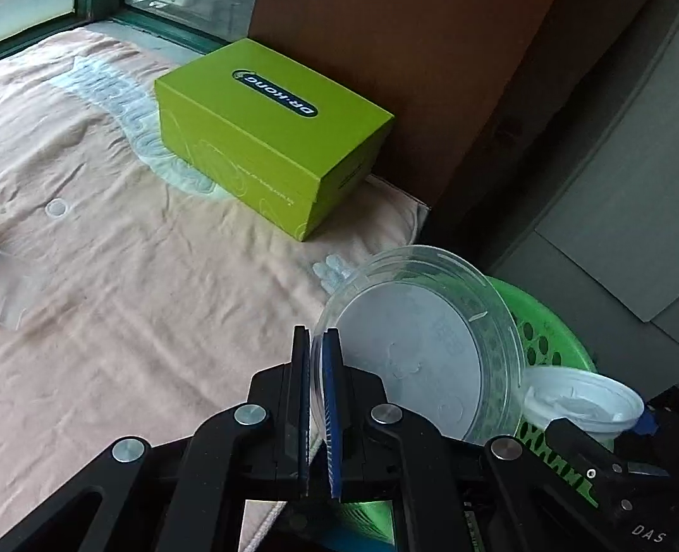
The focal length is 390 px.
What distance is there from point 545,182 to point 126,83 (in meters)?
0.730

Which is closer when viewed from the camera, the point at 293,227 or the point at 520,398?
the point at 520,398

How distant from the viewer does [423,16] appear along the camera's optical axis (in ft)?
1.038

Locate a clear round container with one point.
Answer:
(425, 356)

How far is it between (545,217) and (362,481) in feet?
2.262

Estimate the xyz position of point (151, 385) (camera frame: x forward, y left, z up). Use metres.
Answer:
(0.248, 0.132, -0.081)

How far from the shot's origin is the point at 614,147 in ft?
1.609

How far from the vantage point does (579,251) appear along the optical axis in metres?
0.639

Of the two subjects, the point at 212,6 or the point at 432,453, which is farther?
the point at 212,6

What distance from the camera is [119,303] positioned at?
0.274 metres

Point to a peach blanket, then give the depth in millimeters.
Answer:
[122,349], 254 millimeters

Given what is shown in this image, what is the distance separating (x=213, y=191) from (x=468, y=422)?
32.7cm

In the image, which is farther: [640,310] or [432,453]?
[640,310]

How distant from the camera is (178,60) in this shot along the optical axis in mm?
517

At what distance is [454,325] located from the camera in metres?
0.160

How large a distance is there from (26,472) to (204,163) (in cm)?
33.0

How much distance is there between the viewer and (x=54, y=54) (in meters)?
0.437

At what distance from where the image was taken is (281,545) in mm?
375

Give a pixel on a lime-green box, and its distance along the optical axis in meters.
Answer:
(274, 128), 0.316 meters

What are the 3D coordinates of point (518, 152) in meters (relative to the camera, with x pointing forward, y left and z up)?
(0.674, -0.352, 0.231)
